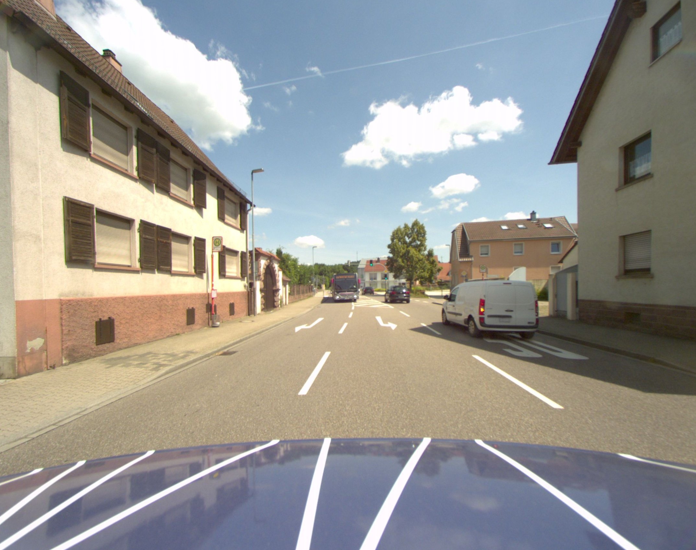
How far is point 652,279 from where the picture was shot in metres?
9.17

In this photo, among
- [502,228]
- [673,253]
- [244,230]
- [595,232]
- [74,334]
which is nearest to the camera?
[74,334]

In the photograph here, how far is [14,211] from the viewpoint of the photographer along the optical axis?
16.5 feet

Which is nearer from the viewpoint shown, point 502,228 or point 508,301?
point 508,301

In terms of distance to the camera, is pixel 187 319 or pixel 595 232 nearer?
pixel 187 319

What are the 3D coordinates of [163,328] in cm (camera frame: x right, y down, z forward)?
(-590, 169, 888)

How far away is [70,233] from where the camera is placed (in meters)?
6.03

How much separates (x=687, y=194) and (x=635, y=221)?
1.66 meters

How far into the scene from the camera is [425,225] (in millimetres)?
43670

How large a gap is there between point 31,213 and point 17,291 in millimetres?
1521

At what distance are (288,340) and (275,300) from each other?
13.9 meters

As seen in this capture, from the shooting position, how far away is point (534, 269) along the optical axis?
3523 centimetres

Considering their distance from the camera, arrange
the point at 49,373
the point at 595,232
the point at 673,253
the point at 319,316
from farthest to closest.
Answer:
the point at 319,316 > the point at 595,232 > the point at 673,253 > the point at 49,373

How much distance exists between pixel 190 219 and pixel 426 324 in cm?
1058

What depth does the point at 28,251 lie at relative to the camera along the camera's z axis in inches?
206

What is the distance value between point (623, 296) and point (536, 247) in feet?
92.0

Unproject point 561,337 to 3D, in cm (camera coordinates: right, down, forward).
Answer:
(664, 198, 962)

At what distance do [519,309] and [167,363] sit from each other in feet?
29.3

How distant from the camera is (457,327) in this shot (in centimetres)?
1104

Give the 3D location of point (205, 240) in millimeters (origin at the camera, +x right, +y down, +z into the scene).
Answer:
(-5888, -1425, 11822)

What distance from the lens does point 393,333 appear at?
10.3 metres

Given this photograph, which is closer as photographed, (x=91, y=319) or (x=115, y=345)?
(x=91, y=319)

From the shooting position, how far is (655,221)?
9.21 meters
